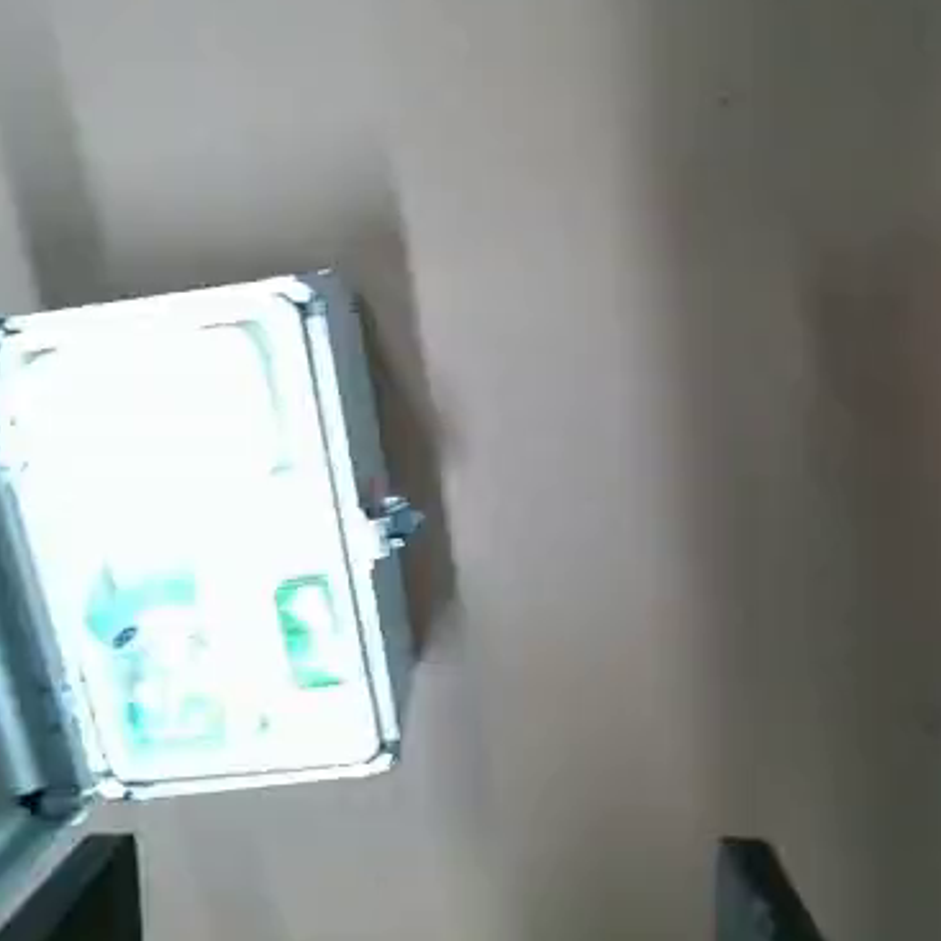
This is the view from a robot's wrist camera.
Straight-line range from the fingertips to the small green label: 37.1 cm.
